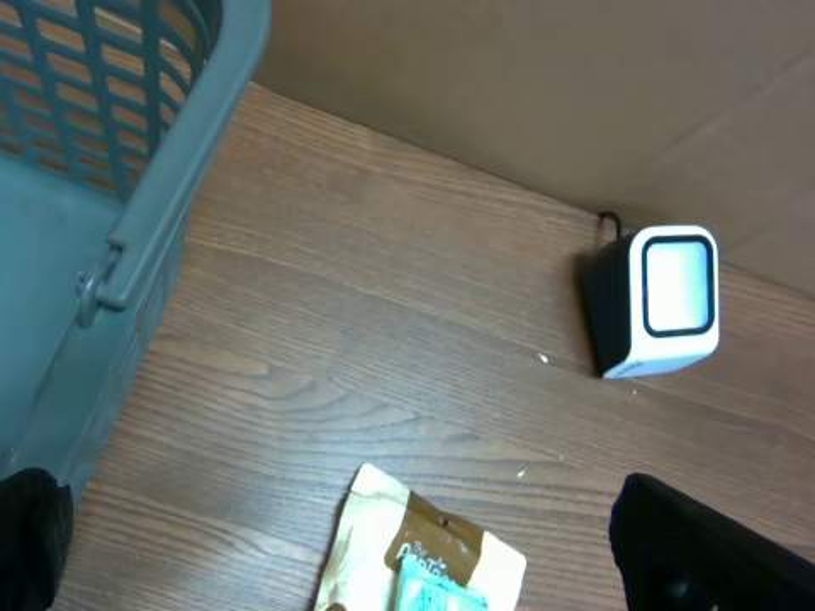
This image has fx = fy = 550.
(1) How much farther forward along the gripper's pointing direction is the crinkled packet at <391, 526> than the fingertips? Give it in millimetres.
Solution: 230 mm.
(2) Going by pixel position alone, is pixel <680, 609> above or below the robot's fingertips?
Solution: Below.
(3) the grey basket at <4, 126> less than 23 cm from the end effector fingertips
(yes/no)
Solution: No.
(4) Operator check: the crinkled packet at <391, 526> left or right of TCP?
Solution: Right.
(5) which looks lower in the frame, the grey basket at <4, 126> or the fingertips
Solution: The fingertips.
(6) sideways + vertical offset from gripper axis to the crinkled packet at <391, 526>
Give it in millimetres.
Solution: Right by 47 mm; down by 260 mm.
